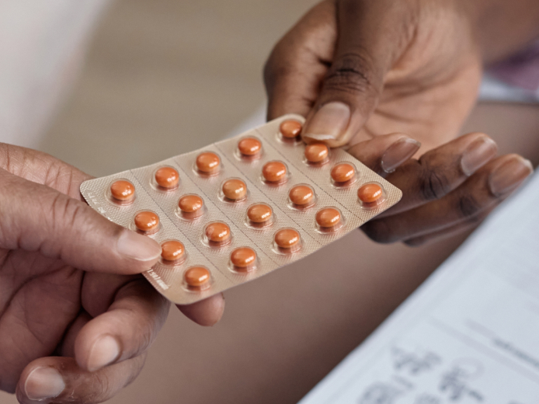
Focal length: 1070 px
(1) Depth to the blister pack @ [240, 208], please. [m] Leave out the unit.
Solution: 0.363
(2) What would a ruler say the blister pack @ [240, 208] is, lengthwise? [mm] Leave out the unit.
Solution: 100
